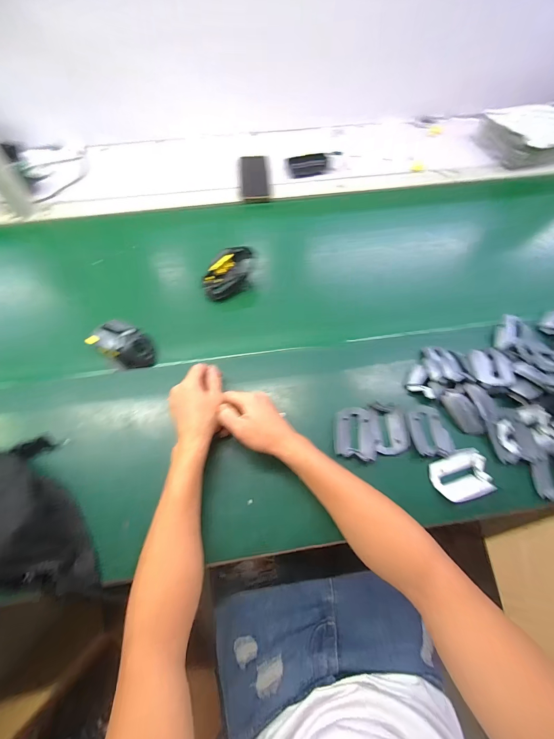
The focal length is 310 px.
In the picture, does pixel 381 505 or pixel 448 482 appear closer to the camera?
pixel 381 505

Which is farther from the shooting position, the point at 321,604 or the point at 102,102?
the point at 102,102

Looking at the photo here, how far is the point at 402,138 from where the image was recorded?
0.834m

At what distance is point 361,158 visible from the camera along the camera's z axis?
0.807 m

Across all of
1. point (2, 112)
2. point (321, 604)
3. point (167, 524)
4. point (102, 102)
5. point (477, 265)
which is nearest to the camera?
point (167, 524)

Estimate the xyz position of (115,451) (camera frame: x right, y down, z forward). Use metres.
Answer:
(-0.241, 0.123, 0.460)

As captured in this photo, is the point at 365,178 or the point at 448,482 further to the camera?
the point at 365,178

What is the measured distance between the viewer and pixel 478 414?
476mm

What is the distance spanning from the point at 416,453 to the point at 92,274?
0.911m

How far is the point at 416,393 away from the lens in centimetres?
50.1

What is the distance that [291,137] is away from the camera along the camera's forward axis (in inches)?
31.01

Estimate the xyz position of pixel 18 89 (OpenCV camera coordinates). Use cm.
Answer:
(-56.5, -61.1, 67.3)

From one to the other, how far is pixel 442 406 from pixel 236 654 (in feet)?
1.593

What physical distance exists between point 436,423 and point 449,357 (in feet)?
0.358

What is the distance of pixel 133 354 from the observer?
0.516 meters

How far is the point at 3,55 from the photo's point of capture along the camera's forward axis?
2.050 feet

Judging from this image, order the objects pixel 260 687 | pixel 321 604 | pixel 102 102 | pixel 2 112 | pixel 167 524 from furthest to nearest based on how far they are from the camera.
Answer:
1. pixel 102 102
2. pixel 2 112
3. pixel 321 604
4. pixel 260 687
5. pixel 167 524

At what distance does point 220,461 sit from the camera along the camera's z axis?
0.446 m

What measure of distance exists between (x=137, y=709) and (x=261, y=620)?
0.765ft

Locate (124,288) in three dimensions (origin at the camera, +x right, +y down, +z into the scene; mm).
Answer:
(-472, -252, 957)

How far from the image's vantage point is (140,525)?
0.416 m

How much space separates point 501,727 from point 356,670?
0.250m

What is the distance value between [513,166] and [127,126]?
39.83 inches
